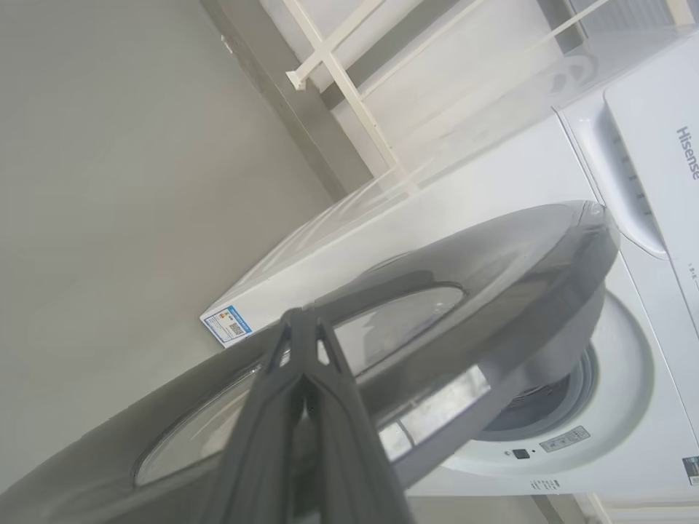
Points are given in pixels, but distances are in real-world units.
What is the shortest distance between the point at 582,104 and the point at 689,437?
0.466m

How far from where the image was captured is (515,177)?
1.294 feet

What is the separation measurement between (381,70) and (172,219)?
78.7cm

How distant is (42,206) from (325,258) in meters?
0.506

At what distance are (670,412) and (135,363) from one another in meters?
0.784

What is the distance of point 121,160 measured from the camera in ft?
2.283

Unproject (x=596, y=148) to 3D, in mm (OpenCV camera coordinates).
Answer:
(231, -107, 349)

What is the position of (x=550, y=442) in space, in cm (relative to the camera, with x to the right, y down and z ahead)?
(32.0, 29.1, 60.0)

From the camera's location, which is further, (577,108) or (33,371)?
(33,371)

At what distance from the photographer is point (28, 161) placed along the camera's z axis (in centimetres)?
56.5

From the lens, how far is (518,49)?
0.970 metres

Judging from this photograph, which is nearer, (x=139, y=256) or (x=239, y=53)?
(x=139, y=256)

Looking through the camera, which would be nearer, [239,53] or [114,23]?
[114,23]

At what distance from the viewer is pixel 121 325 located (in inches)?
23.10

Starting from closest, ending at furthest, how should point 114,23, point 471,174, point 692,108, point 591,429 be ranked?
point 692,108, point 471,174, point 591,429, point 114,23

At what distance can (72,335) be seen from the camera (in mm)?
526

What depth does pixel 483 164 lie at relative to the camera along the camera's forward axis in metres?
0.398

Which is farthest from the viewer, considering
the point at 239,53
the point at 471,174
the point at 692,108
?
the point at 239,53

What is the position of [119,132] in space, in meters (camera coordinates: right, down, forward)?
(-0.497, -0.282, 0.714)

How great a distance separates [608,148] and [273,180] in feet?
2.728

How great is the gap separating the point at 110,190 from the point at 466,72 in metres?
0.980

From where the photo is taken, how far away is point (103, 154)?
2.204 feet

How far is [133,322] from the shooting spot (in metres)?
0.603
